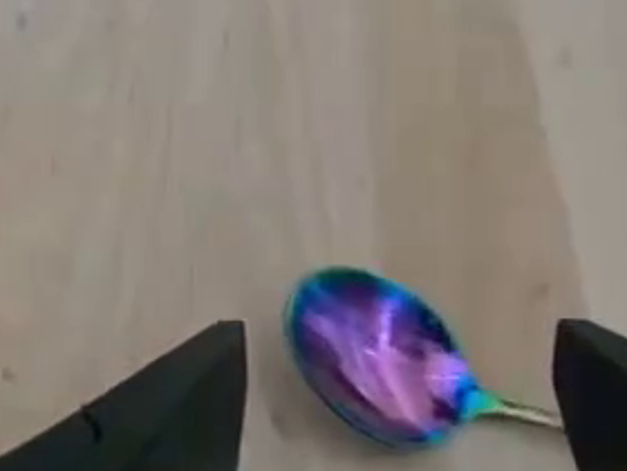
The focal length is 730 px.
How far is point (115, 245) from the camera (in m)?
0.149
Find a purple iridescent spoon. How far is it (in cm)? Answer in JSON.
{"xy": [377, 355], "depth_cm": 13.8}
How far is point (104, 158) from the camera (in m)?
0.159
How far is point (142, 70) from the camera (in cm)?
17.3
